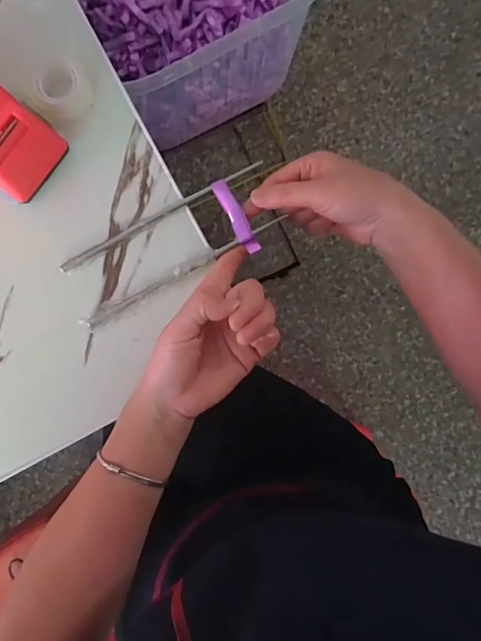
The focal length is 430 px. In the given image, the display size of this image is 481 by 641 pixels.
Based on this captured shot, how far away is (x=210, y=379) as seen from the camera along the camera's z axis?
0.323 metres

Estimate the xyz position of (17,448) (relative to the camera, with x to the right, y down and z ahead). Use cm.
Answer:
(-18.5, 10.6, 34.2)

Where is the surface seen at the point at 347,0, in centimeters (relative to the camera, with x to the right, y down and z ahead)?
(27.2, -82.8, 116.7)

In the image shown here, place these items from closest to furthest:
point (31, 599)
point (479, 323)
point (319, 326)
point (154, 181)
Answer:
point (31, 599)
point (479, 323)
point (154, 181)
point (319, 326)

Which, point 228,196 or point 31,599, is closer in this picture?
point 31,599

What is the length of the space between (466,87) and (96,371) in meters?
1.212

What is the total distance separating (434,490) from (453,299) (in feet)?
3.071

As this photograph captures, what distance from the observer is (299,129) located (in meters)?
1.129

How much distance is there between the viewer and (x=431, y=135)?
114.7 centimetres

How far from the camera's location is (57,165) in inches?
13.66

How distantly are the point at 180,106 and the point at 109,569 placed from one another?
1.994 ft

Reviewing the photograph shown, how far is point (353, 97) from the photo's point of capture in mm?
1145

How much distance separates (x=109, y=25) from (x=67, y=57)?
0.375 meters

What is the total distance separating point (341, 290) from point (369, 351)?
167 mm

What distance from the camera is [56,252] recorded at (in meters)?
0.346

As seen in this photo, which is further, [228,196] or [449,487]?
[449,487]

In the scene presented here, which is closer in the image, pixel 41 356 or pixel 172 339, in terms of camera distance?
pixel 172 339

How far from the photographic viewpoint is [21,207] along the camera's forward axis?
34.4 centimetres

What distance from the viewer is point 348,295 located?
110.3cm

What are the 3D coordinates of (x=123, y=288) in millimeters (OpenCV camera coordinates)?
(-96, -26, 349)

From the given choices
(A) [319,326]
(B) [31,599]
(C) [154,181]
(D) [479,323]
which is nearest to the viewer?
(B) [31,599]

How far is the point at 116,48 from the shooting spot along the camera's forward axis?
2.088 ft

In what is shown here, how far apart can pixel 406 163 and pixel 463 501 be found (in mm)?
855
